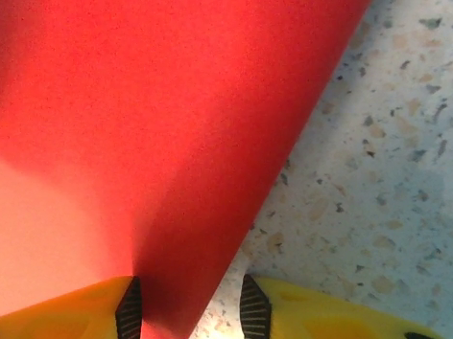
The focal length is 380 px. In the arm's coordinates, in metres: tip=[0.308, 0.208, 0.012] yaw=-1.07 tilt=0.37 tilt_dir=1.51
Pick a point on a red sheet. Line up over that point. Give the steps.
Red sheet: pixel (138, 67)
Spot straight below the gripper: (196, 288)
Gap right in the picture ≈ -0.012 m
Gap up in the picture ≈ 0.055 m
Picture right, in the arm's axes = (cos(yaw), sin(yaw)) = (cos(-1.07), sin(-1.07)) = (0.480, -0.877)
Picture up, in the arm's axes = (-sin(yaw), cos(yaw)) = (0.877, 0.480)
Move = gap right × picture right + gap up × picture up = -0.012 × (0.480, -0.877) + 0.055 × (0.877, 0.480) = (0.042, 0.037) m
New position = tip + move = (0.308, 0.208) + (0.042, 0.037) = (0.350, 0.245) m
Length of the move = √(0.042² + 0.037²) = 0.056 m
Lined up before moving (within 0.02 m)? 0.056 ≥ 0.02, so no
